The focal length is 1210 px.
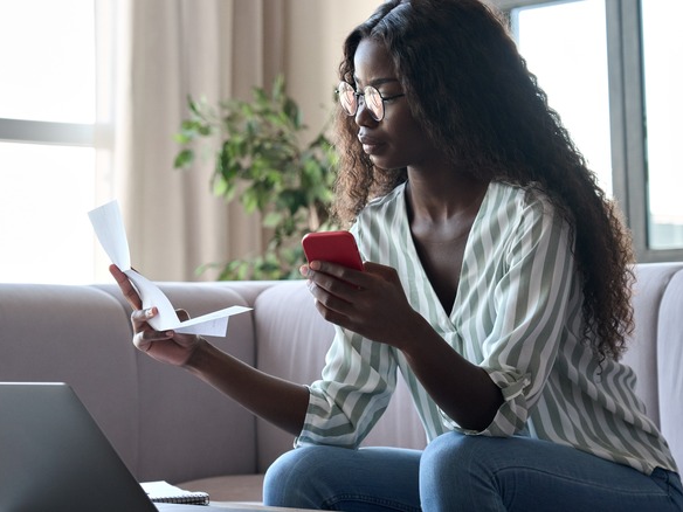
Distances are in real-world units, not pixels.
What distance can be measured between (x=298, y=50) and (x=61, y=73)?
95cm

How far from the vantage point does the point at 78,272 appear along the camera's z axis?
4129mm

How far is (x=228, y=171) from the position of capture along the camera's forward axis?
372cm

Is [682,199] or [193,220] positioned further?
[193,220]

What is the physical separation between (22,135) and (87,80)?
32cm

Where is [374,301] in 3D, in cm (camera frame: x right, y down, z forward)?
(4, 5, 132)

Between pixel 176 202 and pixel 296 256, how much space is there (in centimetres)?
67

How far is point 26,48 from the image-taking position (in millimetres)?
4021

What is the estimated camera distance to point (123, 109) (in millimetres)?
4097

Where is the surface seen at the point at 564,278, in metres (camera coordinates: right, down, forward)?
(0.27, 0.03, 1.49)

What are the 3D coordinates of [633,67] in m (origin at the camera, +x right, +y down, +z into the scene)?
(0.86, -0.55, 3.55)

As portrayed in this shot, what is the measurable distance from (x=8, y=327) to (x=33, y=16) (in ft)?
6.98

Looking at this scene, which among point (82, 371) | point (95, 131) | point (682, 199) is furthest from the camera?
point (95, 131)

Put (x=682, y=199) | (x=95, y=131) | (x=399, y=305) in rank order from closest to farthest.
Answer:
(x=399, y=305), (x=682, y=199), (x=95, y=131)

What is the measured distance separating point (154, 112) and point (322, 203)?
0.82 m

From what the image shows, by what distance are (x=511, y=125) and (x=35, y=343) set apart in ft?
3.41

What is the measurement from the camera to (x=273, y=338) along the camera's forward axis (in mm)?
2715

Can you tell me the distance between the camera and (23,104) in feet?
13.3

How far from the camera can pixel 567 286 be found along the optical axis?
4.89 ft

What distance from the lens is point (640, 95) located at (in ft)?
11.6

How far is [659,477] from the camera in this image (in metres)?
1.47

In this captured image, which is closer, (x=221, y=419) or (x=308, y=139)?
(x=221, y=419)

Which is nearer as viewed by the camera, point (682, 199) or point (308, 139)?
point (682, 199)
